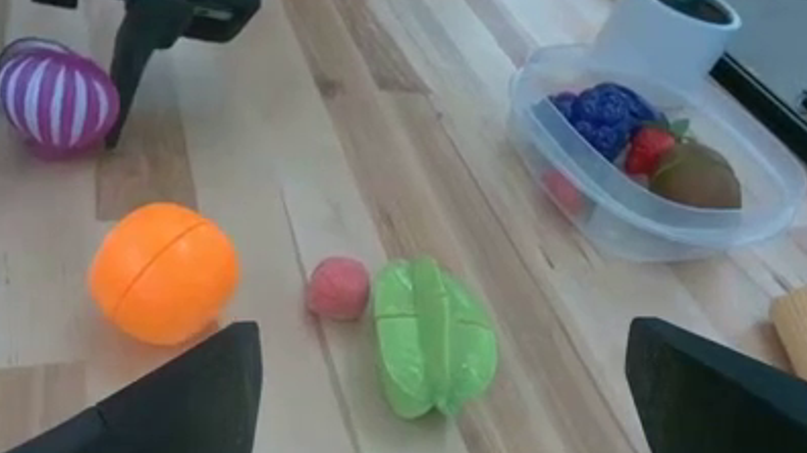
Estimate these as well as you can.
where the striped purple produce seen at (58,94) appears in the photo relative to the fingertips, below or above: Above
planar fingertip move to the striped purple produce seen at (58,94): Left: 15.4 cm; up: 1.0 cm
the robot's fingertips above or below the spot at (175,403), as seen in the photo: Above
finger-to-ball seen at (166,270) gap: 15.1 cm
